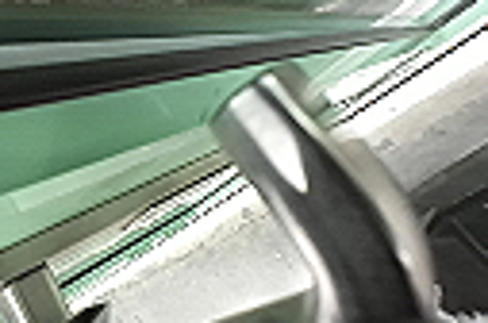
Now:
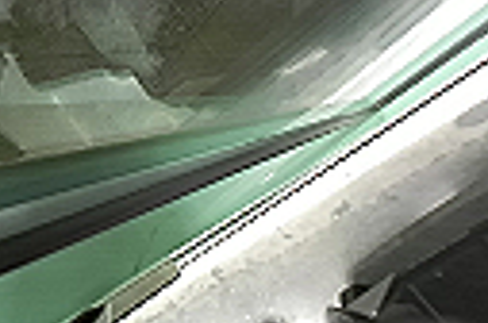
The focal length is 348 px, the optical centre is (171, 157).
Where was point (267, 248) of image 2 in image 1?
hidden
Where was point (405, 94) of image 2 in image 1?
[471, 8]
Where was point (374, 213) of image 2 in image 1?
[419, 149]
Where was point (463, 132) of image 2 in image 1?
out of view
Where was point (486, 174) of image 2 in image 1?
out of view
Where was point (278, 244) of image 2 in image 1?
hidden
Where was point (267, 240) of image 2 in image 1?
hidden
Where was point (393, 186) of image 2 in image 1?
[443, 119]
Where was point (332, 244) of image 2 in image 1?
hidden
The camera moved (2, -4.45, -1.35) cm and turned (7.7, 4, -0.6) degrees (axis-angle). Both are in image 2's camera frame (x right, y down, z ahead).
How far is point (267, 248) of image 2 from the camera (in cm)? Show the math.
Same point in image 1: hidden, so can't triangulate
Depth by eye: about 121.7 cm
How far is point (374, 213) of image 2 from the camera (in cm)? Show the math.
Same point in image 1: (419, 149)
Lens distortion: small
With the camera's turn undone = (419, 149) rotated by (-7.7, -4, 0.6) degrees = (385, 198)
Shift in y = 198 - 213 = -15 px
Pixels from centre = 198 - 157 = 41 px
Depth = (focal length * move down - pixels from centre * move ahead) / shift = (348 * (-4.45) - 41 * (-1.35)) / (-15) = (-1548.6 - (-55.35)) / (-15) = -1493.25 / (-15) = 99.5 cm
